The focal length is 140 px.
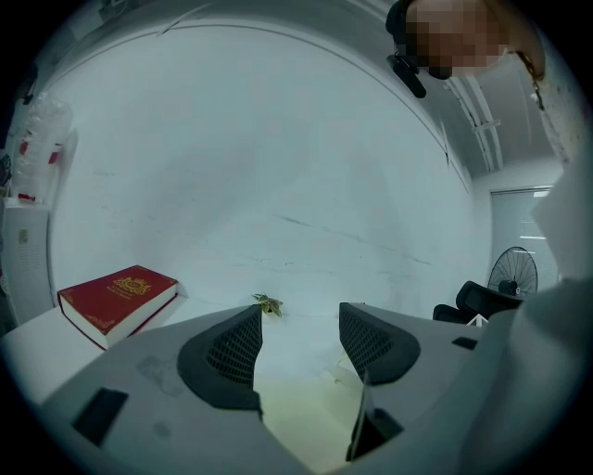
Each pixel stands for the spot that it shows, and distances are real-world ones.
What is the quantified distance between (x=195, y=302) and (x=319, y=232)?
0.434 m

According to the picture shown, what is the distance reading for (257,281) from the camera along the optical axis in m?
0.396

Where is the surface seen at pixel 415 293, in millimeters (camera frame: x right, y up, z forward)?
(695, -335, 652)

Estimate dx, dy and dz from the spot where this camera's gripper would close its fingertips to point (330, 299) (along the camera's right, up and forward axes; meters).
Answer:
(0.108, -0.171, 0.363)

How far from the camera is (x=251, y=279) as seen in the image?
39.1cm

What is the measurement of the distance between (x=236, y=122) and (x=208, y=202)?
27.5 cm

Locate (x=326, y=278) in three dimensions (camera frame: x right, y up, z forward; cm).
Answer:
(9.8, -14.3, 46.5)

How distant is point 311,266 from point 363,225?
0.256 metres

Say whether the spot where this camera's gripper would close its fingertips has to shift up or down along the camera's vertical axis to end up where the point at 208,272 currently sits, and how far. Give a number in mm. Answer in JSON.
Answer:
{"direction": "down", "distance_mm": 47}

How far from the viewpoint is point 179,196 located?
31.9 cm

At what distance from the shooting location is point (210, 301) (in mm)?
355

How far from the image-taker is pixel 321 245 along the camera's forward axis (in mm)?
455

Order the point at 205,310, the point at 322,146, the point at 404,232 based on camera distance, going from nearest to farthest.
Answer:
1. the point at 205,310
2. the point at 322,146
3. the point at 404,232

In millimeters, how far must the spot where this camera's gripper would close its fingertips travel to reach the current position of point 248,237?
317

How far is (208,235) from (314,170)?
0.383m

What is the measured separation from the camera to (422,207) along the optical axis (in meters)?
0.646

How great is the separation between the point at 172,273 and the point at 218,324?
42.1cm

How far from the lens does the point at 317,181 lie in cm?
44.1

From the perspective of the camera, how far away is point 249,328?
0.074m

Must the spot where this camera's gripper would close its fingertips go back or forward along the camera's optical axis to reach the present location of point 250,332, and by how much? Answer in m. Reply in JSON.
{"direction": "back", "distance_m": 0.035}

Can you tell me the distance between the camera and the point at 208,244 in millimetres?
352

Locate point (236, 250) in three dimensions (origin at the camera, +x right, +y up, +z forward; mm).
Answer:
(-174, -37, 376)

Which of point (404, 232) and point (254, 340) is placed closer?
point (254, 340)

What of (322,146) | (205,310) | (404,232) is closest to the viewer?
(205,310)

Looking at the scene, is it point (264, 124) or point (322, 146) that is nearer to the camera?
point (264, 124)

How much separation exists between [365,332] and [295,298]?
0.401m
